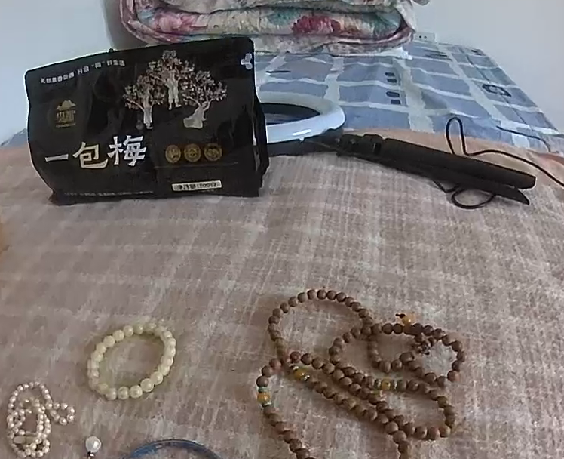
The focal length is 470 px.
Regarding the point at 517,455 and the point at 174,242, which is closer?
the point at 517,455

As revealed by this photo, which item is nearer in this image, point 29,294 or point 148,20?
point 29,294

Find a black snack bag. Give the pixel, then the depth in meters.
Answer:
(144, 119), 0.422 meters

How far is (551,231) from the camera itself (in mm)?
383

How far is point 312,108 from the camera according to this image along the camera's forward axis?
25.04 inches

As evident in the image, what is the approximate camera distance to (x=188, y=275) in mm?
335

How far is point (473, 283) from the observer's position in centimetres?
31.7

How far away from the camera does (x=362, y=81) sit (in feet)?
2.91

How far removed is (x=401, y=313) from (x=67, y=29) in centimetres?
103.5

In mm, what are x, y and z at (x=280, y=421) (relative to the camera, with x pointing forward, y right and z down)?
(218, -1, 96)

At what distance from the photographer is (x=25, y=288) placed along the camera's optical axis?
340 millimetres

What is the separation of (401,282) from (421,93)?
1.956 ft

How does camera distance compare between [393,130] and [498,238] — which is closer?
[498,238]

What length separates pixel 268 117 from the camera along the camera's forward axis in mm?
672

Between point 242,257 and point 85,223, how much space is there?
17.4 cm

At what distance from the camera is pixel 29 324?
301mm

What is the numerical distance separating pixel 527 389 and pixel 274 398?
0.491ft

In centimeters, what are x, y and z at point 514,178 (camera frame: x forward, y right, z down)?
(42.5, 22.9, -6.3)
